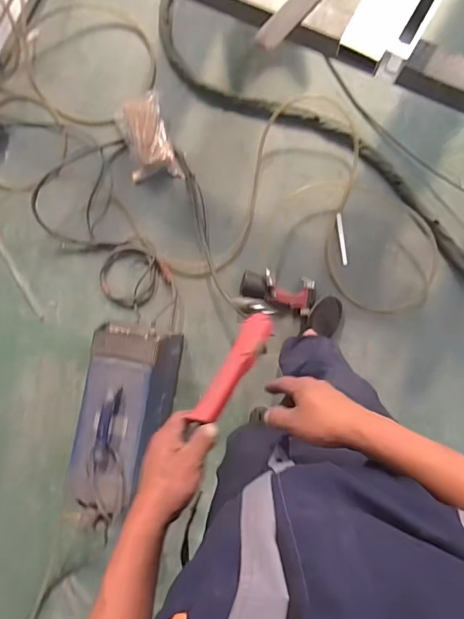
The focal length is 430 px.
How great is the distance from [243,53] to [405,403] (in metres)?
1.271

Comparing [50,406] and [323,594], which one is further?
[50,406]

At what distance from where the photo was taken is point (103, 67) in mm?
1487

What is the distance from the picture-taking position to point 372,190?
1402 millimetres

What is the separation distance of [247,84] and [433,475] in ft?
4.568

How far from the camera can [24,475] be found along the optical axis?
1.391 metres

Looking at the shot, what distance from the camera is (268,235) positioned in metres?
1.426

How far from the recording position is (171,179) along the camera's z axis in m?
1.433

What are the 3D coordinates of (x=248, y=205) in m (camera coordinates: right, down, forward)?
(0.056, -0.347, 1.436)

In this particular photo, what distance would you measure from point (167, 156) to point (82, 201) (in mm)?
318

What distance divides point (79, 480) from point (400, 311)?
106.7cm

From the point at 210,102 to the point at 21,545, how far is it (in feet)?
5.161

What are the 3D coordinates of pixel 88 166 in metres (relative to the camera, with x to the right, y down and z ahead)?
(-0.478, -0.478, 1.442)

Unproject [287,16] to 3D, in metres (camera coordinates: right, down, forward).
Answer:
(0.129, -0.681, 1.001)

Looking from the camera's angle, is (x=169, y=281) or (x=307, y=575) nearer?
(x=307, y=575)

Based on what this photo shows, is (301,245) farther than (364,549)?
Yes

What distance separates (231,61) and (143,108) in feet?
1.112

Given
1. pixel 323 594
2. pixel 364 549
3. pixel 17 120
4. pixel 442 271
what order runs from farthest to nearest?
pixel 17 120 → pixel 442 271 → pixel 364 549 → pixel 323 594

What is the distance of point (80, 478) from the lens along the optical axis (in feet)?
3.595

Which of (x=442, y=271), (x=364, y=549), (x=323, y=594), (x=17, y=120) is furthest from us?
(x=17, y=120)

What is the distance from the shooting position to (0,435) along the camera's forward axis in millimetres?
1412

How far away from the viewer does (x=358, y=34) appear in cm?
94.7

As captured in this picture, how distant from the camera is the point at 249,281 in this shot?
133.3 centimetres
